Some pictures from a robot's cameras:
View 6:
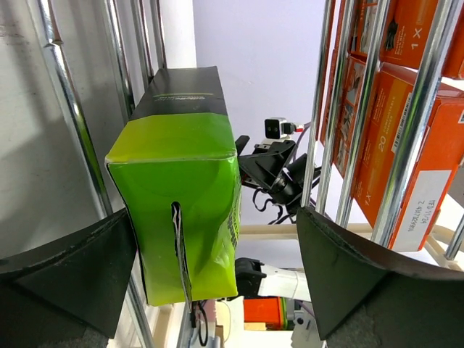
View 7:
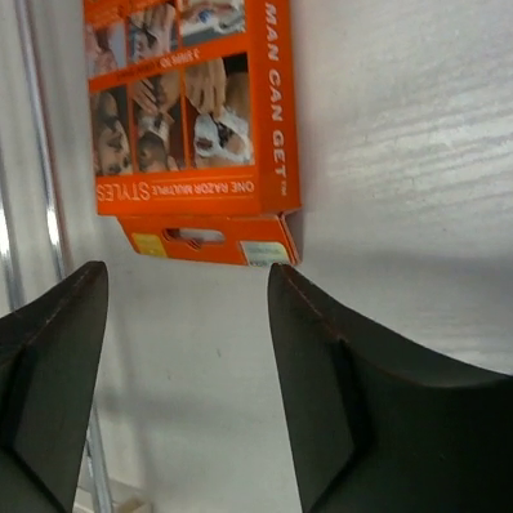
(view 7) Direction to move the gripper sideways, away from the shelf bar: right.
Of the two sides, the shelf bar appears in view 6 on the right.
